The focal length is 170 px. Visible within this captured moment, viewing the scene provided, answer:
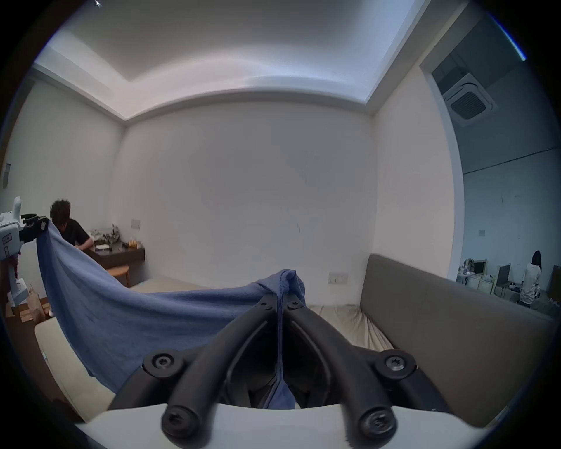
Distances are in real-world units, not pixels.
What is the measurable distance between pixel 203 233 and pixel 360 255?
1.41 meters

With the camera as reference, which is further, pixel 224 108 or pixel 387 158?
pixel 224 108

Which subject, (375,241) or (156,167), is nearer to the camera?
(375,241)

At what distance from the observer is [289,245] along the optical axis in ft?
4.43

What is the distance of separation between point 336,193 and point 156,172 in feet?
6.05

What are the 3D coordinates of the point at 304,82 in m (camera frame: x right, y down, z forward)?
(0.234, -1.410, 1.236)

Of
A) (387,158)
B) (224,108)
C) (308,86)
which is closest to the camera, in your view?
(387,158)

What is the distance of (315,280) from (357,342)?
2.083ft

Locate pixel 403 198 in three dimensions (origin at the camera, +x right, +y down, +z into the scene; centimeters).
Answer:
(85.0, -18.5, 94.1)

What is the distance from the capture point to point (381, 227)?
1.21 m

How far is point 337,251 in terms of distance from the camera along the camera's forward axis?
1334mm

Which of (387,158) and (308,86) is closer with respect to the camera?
(387,158)

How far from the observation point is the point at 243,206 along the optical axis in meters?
1.37

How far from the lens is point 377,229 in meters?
1.27

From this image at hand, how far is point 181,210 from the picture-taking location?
139.3 cm

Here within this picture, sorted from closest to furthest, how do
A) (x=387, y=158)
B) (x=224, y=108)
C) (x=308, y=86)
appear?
1. (x=387, y=158)
2. (x=308, y=86)
3. (x=224, y=108)

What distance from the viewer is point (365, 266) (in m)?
1.31

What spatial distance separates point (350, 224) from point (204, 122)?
172.5cm

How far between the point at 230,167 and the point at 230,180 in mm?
123

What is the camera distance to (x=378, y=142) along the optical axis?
127.6cm

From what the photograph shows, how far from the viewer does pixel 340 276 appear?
133.3cm

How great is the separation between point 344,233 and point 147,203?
2.00m

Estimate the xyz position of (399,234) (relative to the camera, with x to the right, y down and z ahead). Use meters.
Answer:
(0.822, 0.065, 0.960)
